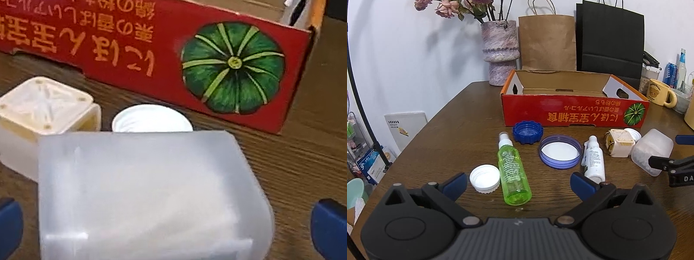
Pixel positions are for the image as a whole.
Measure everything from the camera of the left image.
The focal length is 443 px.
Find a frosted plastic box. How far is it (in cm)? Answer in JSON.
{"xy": [152, 229], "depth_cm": 14.1}
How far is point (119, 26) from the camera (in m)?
0.26
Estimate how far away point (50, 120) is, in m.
0.20
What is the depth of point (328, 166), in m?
0.24
